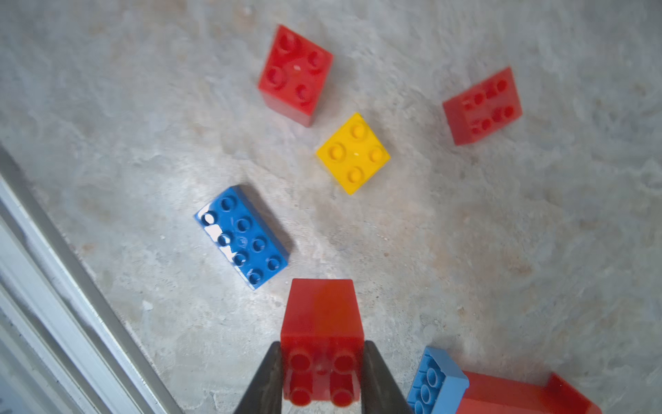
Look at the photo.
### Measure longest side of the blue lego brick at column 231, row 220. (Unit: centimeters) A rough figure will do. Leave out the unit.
6

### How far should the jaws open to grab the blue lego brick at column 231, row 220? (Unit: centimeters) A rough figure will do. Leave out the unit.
3

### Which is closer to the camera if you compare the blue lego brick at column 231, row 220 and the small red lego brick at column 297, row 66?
small red lego brick

